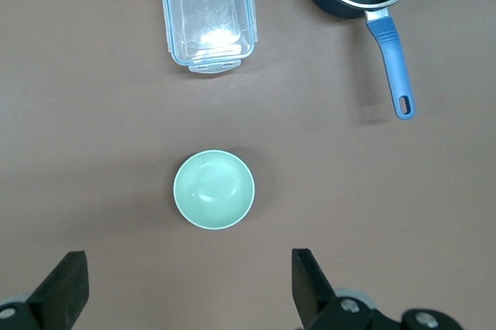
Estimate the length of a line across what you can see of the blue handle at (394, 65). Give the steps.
Actual size ≈ 16.3 cm
Opposite edges: (379, 18), (411, 118)
Size in the image = sqrt((411 - 379)^2 + (118 - 18)^2) = 105 px
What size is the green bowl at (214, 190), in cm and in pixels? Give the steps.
Actual size ≈ 13.8 cm
Opposite edges: (214, 150), (214, 229)
Size in the image = 229 - 150 = 79 px
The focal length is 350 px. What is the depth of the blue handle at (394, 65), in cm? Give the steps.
Distance from the camera = focal length * actual size / size in the image = 350 * 16.3 / 105 = 54.3 cm
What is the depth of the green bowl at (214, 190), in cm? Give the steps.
Distance from the camera = focal length * actual size / size in the image = 350 * 13.8 / 79 = 61.1 cm
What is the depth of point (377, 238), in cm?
63.5
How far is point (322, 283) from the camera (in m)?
0.118
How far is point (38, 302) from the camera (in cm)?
11.3
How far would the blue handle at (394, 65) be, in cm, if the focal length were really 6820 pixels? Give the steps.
Distance from the camera = focal length * actual size / size in the image = 6820 * 16.3 / 105 = 1058.7 cm
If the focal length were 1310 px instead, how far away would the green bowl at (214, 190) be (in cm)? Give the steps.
Distance from the camera = focal length * actual size / size in the image = 1310 * 13.8 / 79 = 228.8 cm
